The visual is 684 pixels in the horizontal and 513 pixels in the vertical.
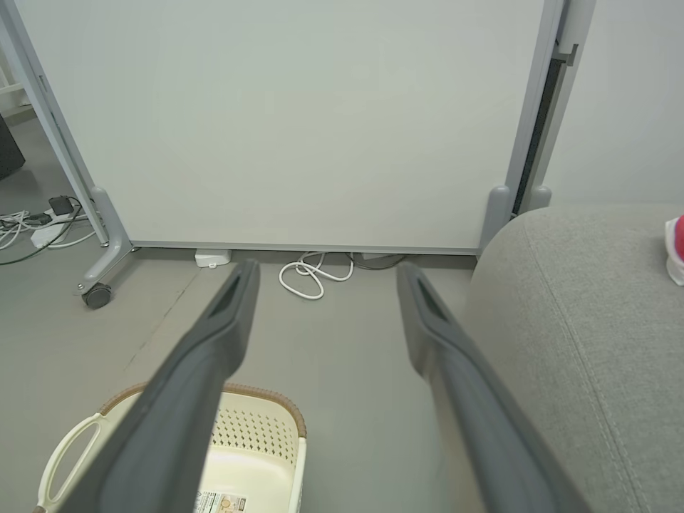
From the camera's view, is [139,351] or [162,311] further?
[162,311]

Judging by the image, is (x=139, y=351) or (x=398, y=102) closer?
(x=398, y=102)

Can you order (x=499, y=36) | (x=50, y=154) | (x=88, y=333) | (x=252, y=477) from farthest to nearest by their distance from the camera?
1. (x=50, y=154)
2. (x=88, y=333)
3. (x=499, y=36)
4. (x=252, y=477)

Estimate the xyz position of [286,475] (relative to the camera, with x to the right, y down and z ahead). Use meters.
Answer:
(-0.081, 0.319, 0.500)

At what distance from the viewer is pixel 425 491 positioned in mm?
494

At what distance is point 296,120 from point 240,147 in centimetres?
13.8

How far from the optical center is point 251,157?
0.74 metres

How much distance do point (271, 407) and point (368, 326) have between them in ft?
1.08

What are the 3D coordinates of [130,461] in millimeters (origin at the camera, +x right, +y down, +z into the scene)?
(-34, 33, 53)

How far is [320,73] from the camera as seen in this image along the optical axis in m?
0.63

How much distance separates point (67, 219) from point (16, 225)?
0.20m

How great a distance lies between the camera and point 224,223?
0.86 meters

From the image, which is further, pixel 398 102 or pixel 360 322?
pixel 360 322

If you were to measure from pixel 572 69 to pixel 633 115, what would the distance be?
0.15 meters

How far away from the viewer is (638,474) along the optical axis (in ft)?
0.67

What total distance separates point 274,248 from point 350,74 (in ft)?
1.47

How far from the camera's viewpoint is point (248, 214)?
0.83m

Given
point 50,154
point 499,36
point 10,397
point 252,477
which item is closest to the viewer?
point 252,477

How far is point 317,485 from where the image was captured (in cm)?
50.6

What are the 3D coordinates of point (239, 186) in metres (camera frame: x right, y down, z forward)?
(-0.237, -0.161, 0.789)

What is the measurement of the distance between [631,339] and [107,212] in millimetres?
1032

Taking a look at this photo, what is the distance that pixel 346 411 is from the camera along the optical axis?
0.60 meters

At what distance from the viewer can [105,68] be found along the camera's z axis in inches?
25.90
